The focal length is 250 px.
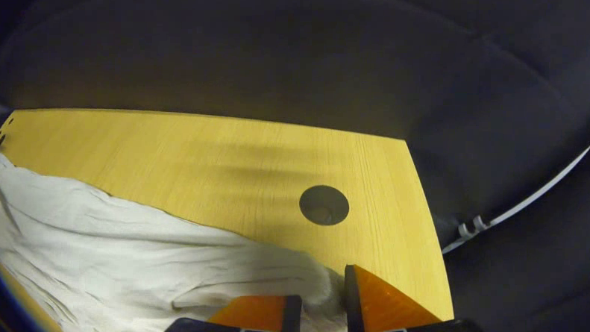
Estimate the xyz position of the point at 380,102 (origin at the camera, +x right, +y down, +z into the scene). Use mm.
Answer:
(103, -90, 274)

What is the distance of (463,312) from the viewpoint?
30.8 cm

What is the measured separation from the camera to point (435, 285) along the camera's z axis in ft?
0.636

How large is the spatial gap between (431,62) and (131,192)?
37.8 cm

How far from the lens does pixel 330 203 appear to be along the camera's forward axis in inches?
10.22

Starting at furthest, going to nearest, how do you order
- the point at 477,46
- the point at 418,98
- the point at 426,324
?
the point at 418,98, the point at 477,46, the point at 426,324

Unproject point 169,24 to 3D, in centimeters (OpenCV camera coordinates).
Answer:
(-13.4, -16.0, 17.9)

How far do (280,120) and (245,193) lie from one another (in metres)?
0.128

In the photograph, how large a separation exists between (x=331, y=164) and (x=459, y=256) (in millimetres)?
361

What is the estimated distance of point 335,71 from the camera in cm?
23.6

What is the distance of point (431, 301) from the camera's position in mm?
181

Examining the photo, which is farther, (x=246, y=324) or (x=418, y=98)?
(x=418, y=98)

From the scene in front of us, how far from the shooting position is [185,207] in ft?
0.777

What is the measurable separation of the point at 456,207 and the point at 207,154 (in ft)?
1.438

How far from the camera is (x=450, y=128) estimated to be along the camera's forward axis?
289 millimetres

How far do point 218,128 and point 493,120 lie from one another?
387 millimetres

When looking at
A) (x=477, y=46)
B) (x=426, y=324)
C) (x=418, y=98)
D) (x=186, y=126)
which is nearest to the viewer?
(x=426, y=324)

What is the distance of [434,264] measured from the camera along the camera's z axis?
0.695 feet

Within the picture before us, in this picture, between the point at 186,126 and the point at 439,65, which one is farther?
the point at 186,126

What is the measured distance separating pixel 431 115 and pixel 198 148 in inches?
12.36

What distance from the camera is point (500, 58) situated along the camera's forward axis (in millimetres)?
166

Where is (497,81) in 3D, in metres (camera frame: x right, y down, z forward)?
(0.241, -0.119, 0.197)

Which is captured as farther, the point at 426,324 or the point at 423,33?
the point at 423,33
